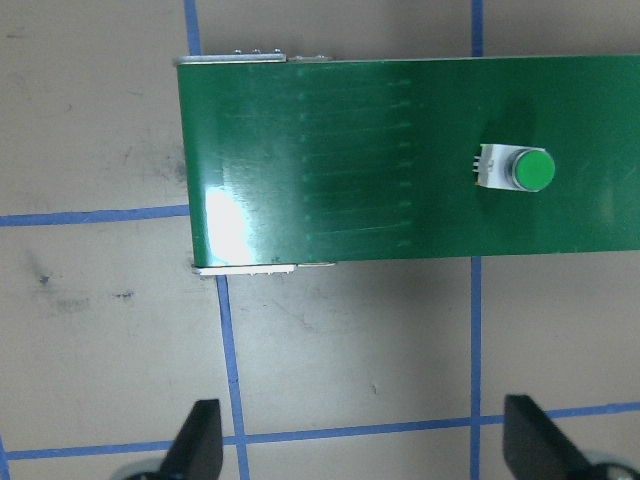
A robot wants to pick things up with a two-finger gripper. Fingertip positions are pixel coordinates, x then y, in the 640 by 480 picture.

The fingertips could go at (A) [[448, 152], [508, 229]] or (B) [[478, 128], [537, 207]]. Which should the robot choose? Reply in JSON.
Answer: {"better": "B", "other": "misses"}

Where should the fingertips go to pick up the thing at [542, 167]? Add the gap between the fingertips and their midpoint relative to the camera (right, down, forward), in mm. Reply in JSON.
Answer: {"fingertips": [[495, 214], [524, 120]], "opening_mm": 71, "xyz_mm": [135, -50, 340]}

